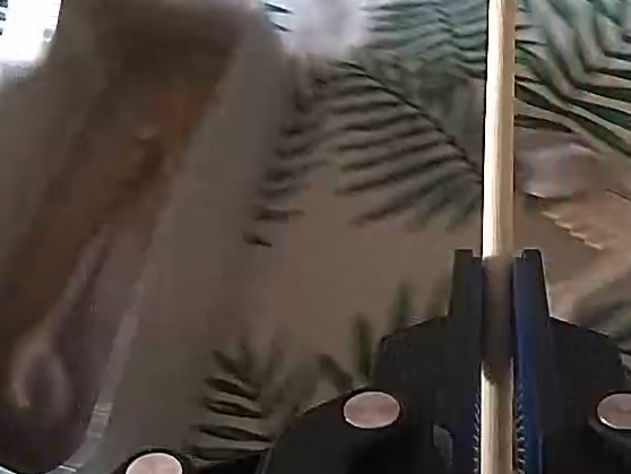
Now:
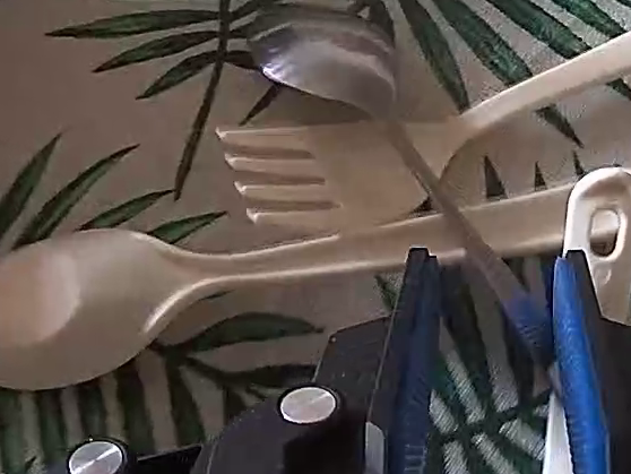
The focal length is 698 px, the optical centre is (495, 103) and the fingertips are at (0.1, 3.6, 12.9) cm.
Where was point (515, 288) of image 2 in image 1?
out of view
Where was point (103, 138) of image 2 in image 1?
[438, 266]
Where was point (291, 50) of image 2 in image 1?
[532, 169]
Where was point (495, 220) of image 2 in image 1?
out of view
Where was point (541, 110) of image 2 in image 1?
out of view
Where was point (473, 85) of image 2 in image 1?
out of view
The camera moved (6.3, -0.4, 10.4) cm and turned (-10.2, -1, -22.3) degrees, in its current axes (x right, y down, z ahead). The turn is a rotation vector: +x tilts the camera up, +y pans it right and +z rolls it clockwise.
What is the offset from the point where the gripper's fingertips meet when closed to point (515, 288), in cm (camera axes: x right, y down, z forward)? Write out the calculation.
Same point in image 1: out of view, so can't triangulate
Depth by eye ≈ 13.0 cm
Right of the camera = (x − centre x) × depth / focal length = (515 − 495) × 13.0 / 698 = 0.4 cm
Down from the camera = (y − centre y) × depth / focal length = (288 − 103) × 13.0 / 698 = 3.4 cm
Offset = (right, down, depth) − fingertips = (0.4, 3.4, 13.0) − (0.1, 3.6, 12.9) = (0.3, -0.2, 0.1) cm
Between the fingers? yes
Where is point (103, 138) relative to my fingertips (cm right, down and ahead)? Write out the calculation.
Same point in image 1: (438, 266)
Lens distortion: too large to triangulate
Depth by eye ≈ 14.0 cm
Right of the camera ≈ -8.9 cm
Down from the camera ≈ 0.8 cm
Offset = (right, down, depth) − fingertips = (-8.9, 0.8, 14.0) − (0.1, 3.6, 12.9) = (-9.0, -2.8, 1.1) cm
Between the fingers? no
